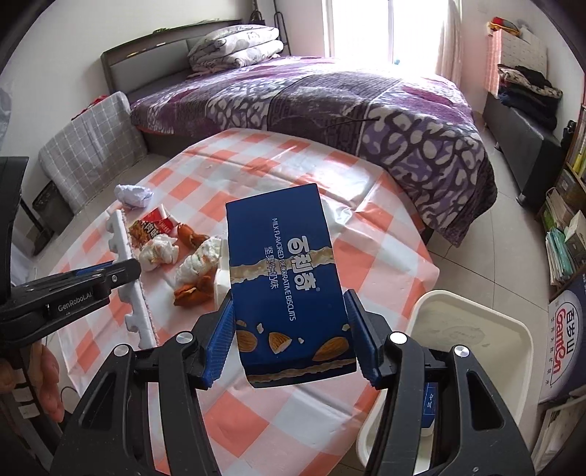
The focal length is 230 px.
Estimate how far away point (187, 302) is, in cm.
23.7
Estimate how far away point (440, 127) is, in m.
0.353
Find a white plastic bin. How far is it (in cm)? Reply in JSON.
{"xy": [444, 319], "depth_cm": 24.8}
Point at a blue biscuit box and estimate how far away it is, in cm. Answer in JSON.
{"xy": [293, 336], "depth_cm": 9.8}
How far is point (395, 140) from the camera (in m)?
0.404
